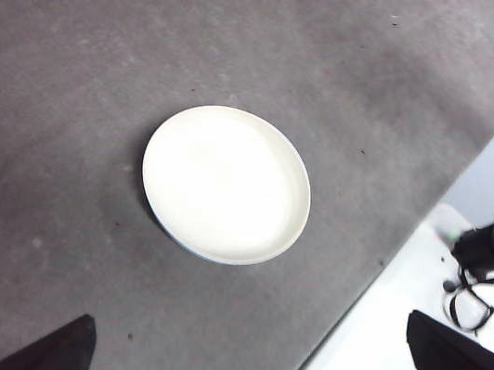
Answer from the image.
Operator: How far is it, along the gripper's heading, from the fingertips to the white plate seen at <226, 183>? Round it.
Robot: 39 cm in the pointing direction.
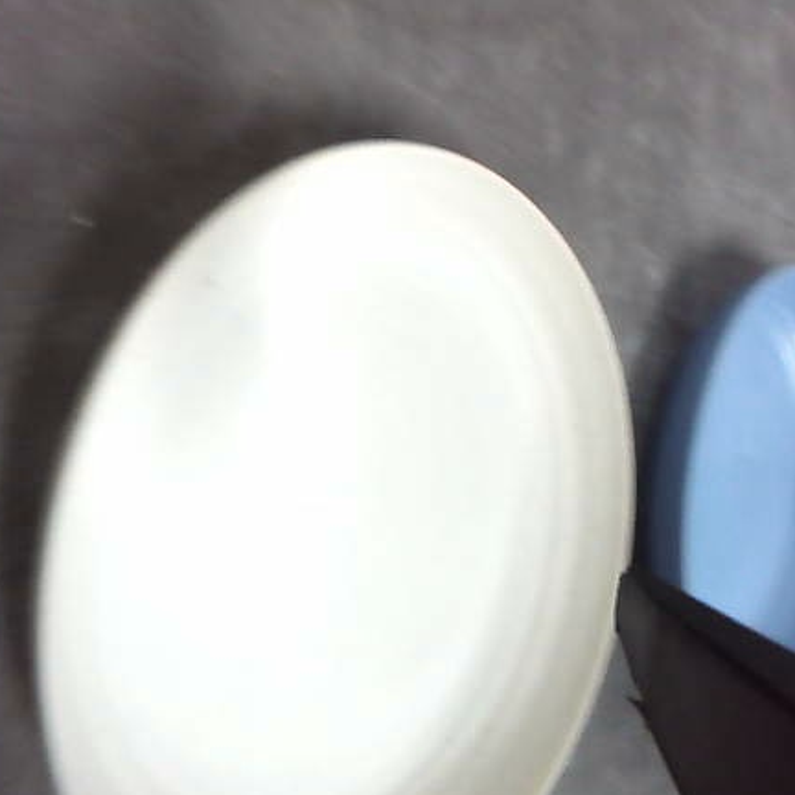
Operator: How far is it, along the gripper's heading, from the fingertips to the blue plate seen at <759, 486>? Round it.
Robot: 25 cm in the pointing direction.
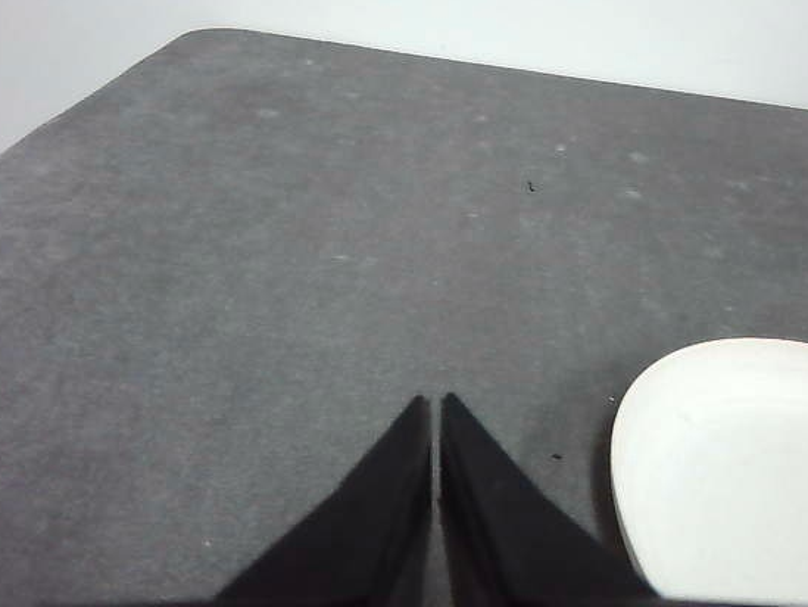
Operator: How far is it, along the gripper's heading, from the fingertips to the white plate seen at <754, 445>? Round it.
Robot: 14 cm in the pointing direction.
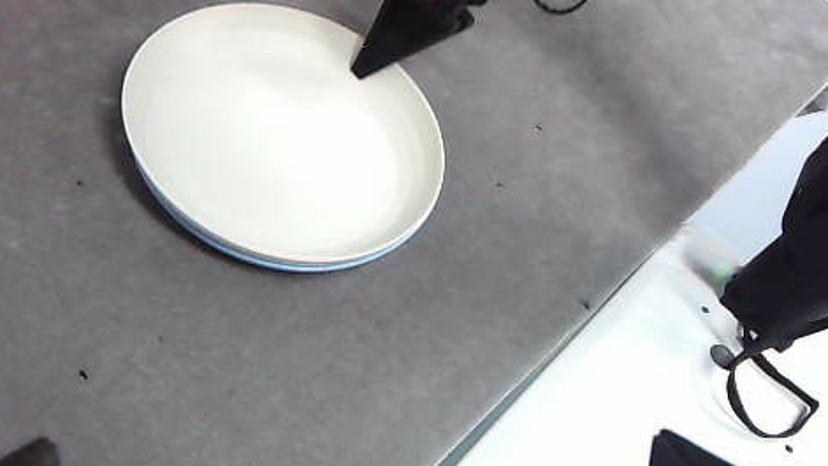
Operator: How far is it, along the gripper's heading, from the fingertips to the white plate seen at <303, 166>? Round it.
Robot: 40 cm in the pointing direction.
